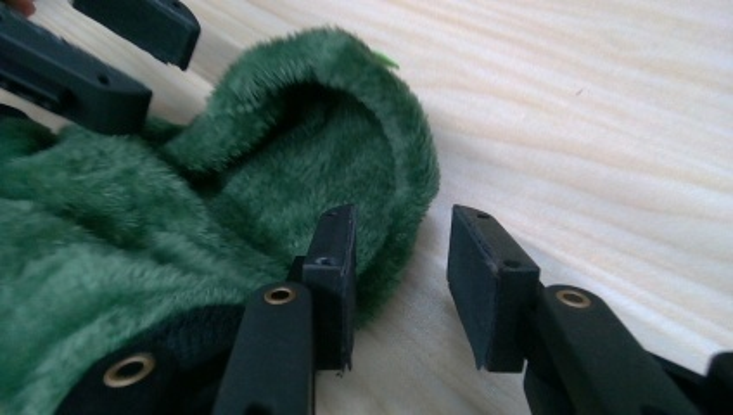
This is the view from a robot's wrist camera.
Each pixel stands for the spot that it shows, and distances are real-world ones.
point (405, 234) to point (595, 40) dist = 5.0 in
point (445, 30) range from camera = 7.1 in
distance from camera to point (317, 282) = 2.8 in
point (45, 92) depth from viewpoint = 4.3 in
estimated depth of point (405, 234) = 4.5 in
